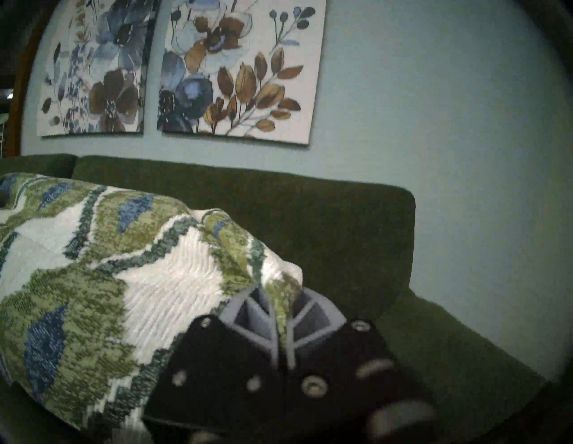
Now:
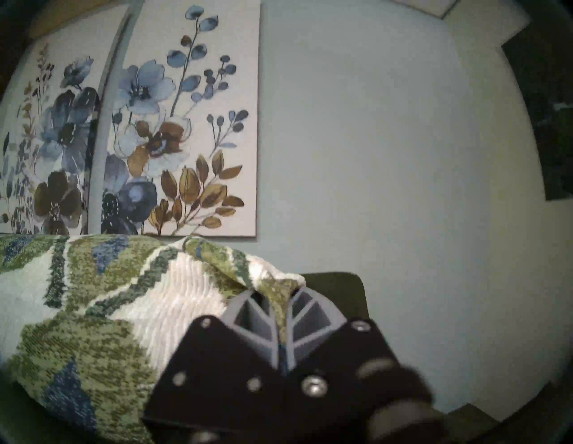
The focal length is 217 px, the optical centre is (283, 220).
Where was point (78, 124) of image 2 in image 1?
[135, 24]
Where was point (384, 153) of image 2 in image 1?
[460, 77]
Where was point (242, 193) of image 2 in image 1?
[300, 97]
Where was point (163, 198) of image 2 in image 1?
[219, 96]
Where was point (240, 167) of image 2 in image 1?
[301, 67]
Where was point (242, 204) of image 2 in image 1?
[298, 108]
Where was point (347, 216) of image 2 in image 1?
[409, 138]
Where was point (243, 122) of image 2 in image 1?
[308, 19]
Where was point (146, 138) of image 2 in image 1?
[205, 33]
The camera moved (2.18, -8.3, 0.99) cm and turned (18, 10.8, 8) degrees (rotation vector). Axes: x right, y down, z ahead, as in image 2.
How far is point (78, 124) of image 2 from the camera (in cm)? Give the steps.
Match in image 1: (135, 24)
Lens distortion: too large to triangulate
Depth ≈ 77.0 cm
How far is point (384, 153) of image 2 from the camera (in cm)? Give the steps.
Match in image 1: (460, 77)
Lens distortion: too large to triangulate
Depth ≈ 93.0 cm
